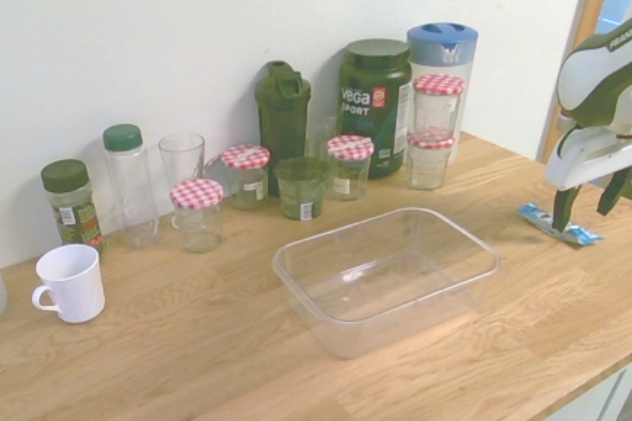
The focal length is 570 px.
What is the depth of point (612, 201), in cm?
86.1
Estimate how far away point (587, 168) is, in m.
0.766
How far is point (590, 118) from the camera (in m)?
0.627
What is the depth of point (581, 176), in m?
0.773
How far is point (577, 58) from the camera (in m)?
0.626
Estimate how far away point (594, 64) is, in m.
0.600
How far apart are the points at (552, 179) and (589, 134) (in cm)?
6.9
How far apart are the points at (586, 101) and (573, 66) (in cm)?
4.5
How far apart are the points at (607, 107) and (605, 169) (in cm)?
21.2
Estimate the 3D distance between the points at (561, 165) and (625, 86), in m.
0.191
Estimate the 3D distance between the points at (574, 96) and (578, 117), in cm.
2.4
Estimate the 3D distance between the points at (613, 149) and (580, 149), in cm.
7.1
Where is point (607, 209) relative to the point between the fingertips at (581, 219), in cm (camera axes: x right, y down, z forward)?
3.9, -1.5, -0.1
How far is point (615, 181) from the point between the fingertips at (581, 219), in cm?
6.9
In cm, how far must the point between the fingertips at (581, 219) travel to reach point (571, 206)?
7.2
